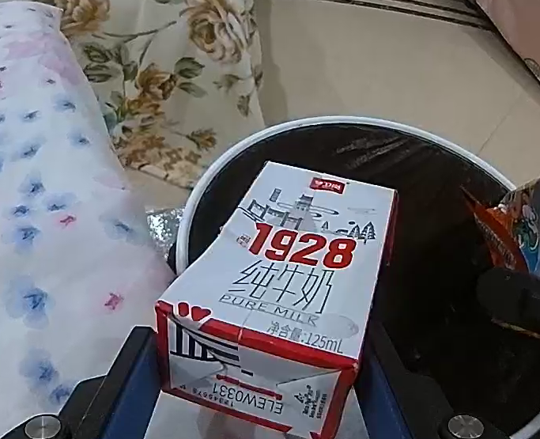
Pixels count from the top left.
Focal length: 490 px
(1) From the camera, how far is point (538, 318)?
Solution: It's about 145 millimeters away.
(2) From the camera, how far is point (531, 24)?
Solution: It's about 1419 millimeters away.
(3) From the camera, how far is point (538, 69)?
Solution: It's about 1433 millimeters away.
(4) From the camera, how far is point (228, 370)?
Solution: It's about 104 millimeters away.
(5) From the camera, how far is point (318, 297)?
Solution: It's about 111 millimeters away.
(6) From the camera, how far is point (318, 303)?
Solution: It's about 109 millimeters away.
